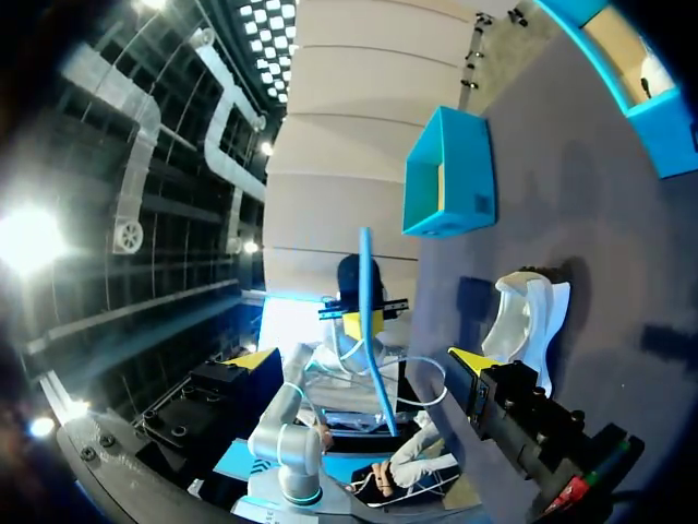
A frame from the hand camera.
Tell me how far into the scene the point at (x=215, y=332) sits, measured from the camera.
It's roughly 5.39 metres from the lens.

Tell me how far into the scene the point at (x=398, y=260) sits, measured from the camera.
It's roughly 2.08 metres from the lens.

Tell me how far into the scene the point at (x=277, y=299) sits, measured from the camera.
It's roughly 1.99 metres from the lens.

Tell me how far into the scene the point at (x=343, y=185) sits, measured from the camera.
It's roughly 1.85 metres from the lens.

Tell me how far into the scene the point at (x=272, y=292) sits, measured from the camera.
It's roughly 2.14 metres from the lens.

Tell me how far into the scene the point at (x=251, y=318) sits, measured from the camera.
It's roughly 6.46 metres from the lens.

